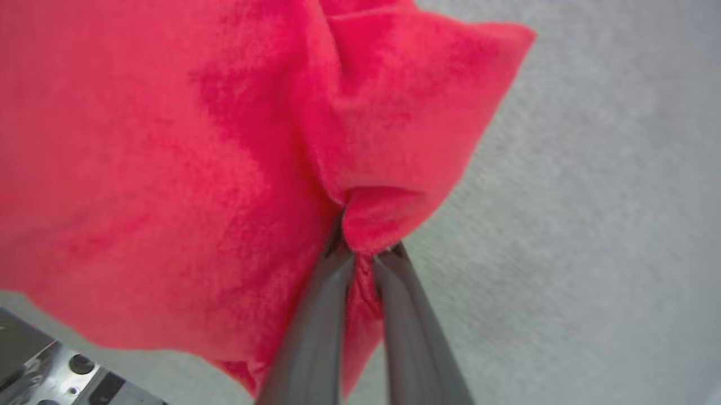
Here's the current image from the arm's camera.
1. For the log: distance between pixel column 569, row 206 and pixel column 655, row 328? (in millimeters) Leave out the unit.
122
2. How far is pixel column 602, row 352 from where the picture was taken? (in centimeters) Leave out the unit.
15.5
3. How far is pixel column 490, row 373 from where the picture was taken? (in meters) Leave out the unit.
0.142
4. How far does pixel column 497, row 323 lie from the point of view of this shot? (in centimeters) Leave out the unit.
13.6
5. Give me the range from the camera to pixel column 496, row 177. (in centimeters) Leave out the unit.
11.9
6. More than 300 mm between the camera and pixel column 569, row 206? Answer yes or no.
No
